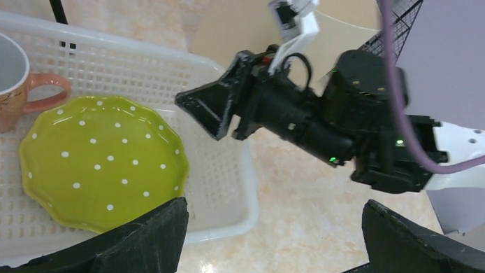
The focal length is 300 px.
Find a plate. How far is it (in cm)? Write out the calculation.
Pixel: (105, 164)
Endpoints: (27, 193), (171, 129)
Apparent size = √((171 - 27)² + (193 - 129)²) = 158 px
True size ≈ 19.2 cm
Distance = focal length × true size / apparent size = 300 × 19.2 / 158 = 36.5 cm
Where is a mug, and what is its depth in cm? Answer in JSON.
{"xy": [2, 78], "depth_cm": 32.6}
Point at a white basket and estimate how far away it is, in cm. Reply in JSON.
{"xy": [128, 68], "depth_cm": 40.3}
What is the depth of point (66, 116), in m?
0.387
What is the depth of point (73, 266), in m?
0.068
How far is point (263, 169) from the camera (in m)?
0.562
